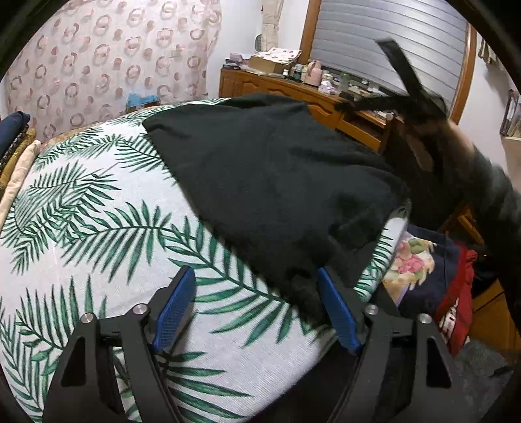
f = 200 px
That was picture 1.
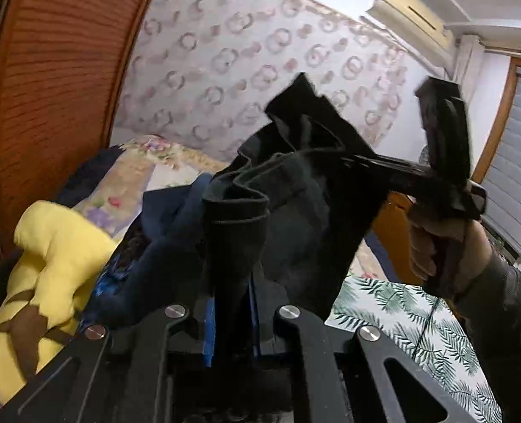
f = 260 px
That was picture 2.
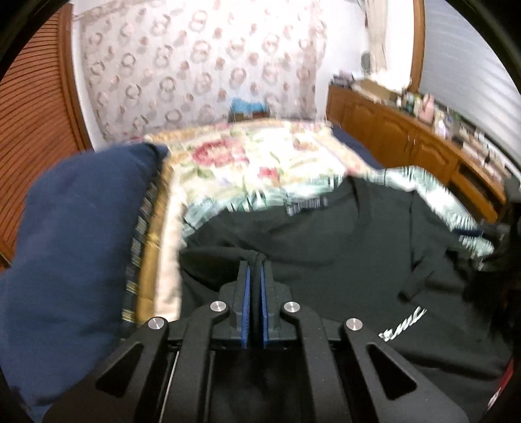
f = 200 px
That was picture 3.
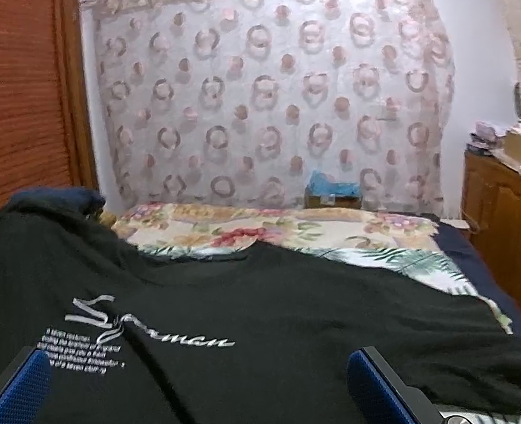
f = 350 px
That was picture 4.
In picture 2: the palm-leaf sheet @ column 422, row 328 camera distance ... 39 centimetres
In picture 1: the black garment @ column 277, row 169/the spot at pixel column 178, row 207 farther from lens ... the black garment @ column 277, row 169
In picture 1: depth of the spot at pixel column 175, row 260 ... 13 centimetres
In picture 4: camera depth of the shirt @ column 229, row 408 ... 22 centimetres
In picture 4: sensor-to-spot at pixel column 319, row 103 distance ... 207 centimetres
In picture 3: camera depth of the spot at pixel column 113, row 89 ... 115 centimetres
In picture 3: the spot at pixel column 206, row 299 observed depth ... 13 centimetres
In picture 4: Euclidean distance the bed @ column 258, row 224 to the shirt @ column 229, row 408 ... 120 centimetres
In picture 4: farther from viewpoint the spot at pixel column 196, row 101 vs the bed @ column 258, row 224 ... the spot at pixel column 196, row 101
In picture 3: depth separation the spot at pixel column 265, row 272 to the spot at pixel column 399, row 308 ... 5 centimetres
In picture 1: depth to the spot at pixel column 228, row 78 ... 173 centimetres
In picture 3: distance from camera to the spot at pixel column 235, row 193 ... 69 centimetres
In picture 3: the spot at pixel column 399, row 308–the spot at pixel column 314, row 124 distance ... 137 centimetres
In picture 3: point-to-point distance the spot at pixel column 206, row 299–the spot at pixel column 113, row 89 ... 198 centimetres
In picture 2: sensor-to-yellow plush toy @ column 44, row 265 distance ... 26 centimetres
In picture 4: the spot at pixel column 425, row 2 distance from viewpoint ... 176 centimetres
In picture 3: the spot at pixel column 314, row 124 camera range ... 126 centimetres
